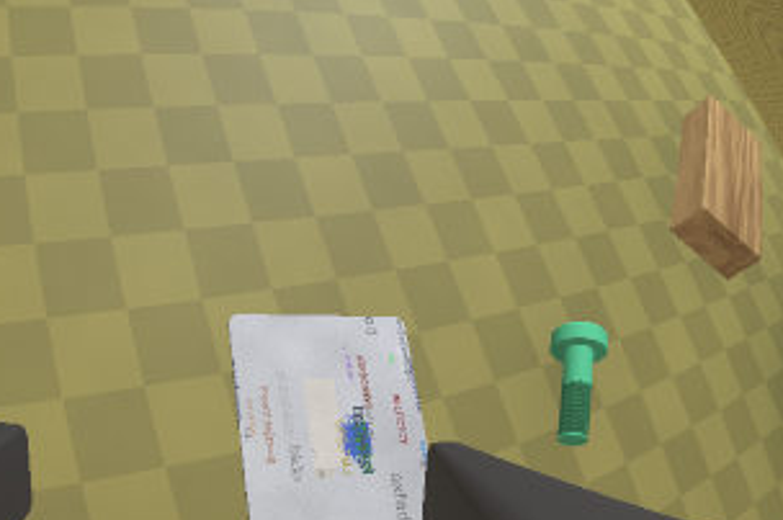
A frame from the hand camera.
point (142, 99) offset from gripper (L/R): 3.3 centimeters to the left
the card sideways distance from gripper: 2.3 centimeters to the right
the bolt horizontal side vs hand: Right
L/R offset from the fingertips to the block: 20.0 centimeters to the right
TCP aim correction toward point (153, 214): 2.6 centimeters to the left and 4.4 centimeters up
